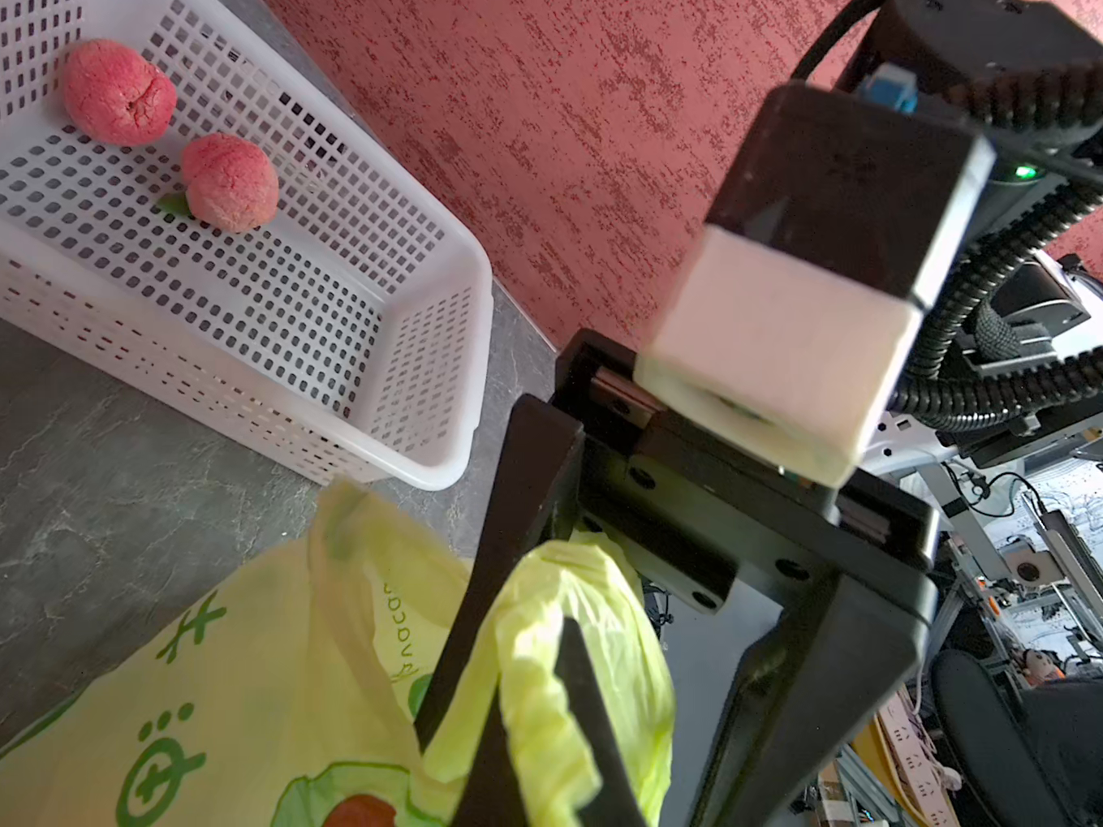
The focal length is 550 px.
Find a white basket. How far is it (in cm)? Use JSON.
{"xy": [310, 333], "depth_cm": 44.6}
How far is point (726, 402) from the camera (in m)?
0.075
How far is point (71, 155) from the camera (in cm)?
36.6
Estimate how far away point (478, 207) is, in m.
0.776
